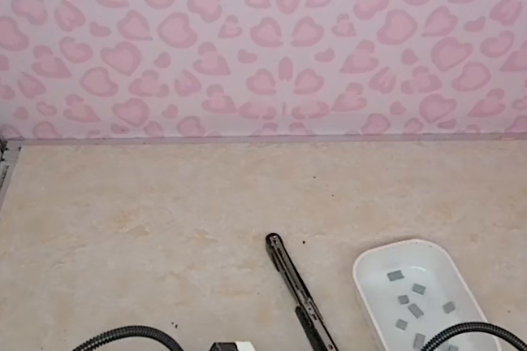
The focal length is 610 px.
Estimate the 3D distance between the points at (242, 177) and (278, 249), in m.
0.201
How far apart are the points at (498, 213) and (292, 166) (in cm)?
39.1
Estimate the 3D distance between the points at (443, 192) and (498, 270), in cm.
18.7
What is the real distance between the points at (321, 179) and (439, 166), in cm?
23.8
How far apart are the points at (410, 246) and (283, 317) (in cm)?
23.7
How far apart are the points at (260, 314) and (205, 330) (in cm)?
9.2
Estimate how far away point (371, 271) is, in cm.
101.7
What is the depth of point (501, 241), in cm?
107.7
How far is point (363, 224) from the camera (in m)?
1.104
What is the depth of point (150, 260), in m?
1.057
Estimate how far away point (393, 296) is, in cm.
100.2
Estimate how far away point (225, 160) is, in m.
1.206
